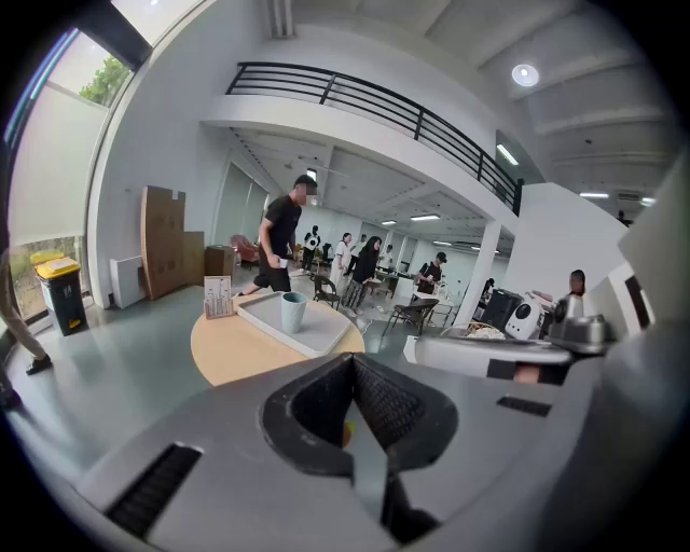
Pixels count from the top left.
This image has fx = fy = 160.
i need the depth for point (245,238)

3.89 m

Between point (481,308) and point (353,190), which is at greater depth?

point (353,190)

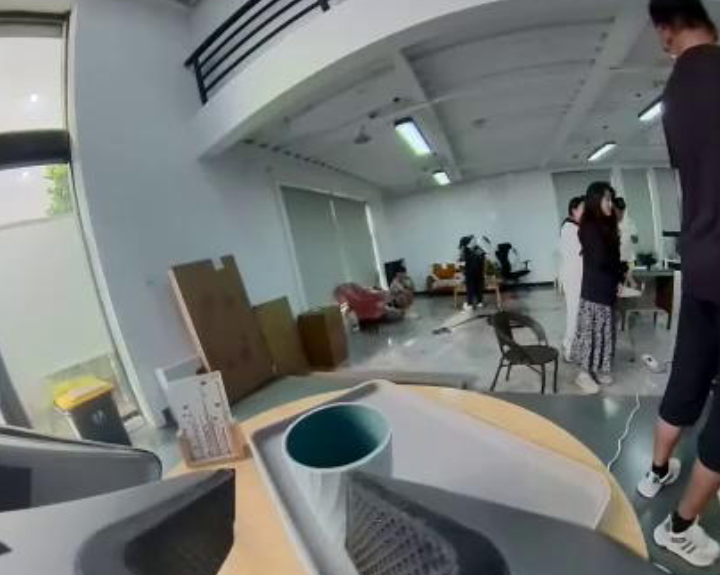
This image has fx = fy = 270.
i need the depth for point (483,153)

4.68 m

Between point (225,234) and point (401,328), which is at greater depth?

point (401,328)

